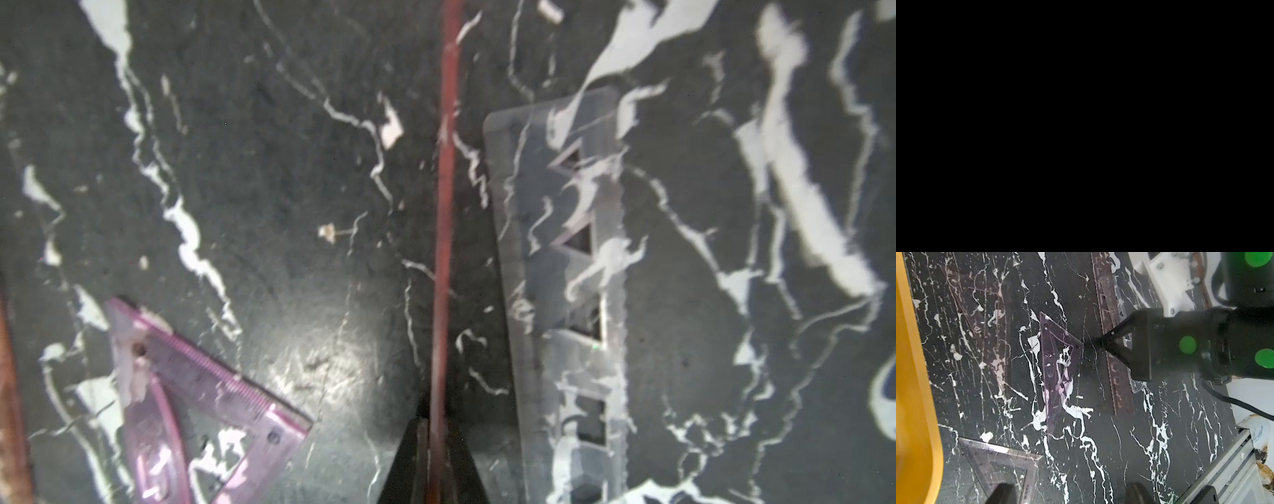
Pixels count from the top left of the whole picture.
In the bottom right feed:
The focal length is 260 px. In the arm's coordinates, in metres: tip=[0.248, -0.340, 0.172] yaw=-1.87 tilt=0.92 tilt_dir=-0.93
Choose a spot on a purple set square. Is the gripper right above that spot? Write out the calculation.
Purple set square: at (1059, 368)
Spot straight below the gripper: (956, 451)
Error right in the picture ≈ 0.103 m
Error up in the picture ≈ 0.076 m
Picture right, in the arm's axes = (cos(yaw), sin(yaw)) = (cos(-1.87), sin(-1.87)) = (-0.295, -0.956)
Picture up, in the arm's axes = (-sin(yaw), cos(yaw)) = (0.956, -0.295)
Move = error right × picture right + error up × picture up = 0.103 × (-0.295, -0.956) + 0.076 × (0.956, -0.295) = (0.042, -0.121) m
Goal = tip + move = (0.248, -0.340) + (0.042, -0.121) = (0.290, -0.461) m
Length of the move = √(0.042² + (-0.121)²) = 0.128 m
Lined up (within 0.02 m)? 0.128 ≥ 0.02, so no
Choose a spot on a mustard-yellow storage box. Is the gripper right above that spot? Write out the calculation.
Mustard-yellow storage box: at (911, 348)
Spot straight below the gripper: (956, 451)
Error right in the picture ≈ -0.047 m
Error up in the picture ≈ 0.064 m
Picture right, in the arm's axes = (cos(yaw), sin(yaw)) = (cos(-1.87), sin(-1.87)) = (-0.295, -0.956)
Picture up, in the arm's axes = (-sin(yaw), cos(yaw)) = (0.956, -0.295)
Move = error right × picture right + error up × picture up = -0.047 × (-0.295, -0.956) + 0.064 × (0.956, -0.295) = (0.075, 0.026) m
Goal = tip + move = (0.248, -0.340) + (0.075, 0.026) = (0.323, -0.314) m
Length of the move = √(0.075² + 0.026²) = 0.079 m
Lined up (within 0.02 m)? 0.079 ≥ 0.02, so no
